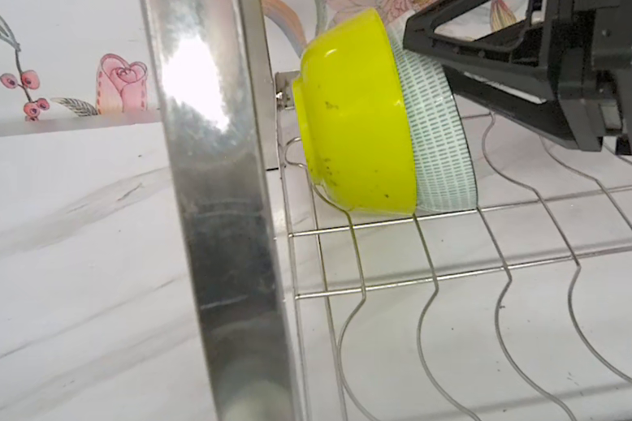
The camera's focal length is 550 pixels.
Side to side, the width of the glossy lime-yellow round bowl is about 6 cm.
